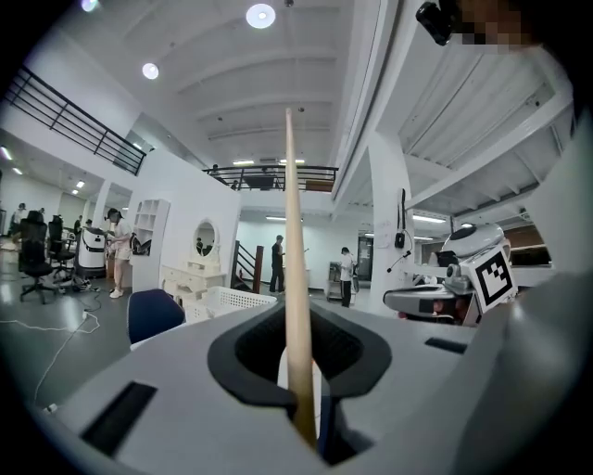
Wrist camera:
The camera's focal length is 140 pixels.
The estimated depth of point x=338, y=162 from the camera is 5.3 m.
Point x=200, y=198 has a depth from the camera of 2.2 m.
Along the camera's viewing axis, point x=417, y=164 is 1.5 m out.
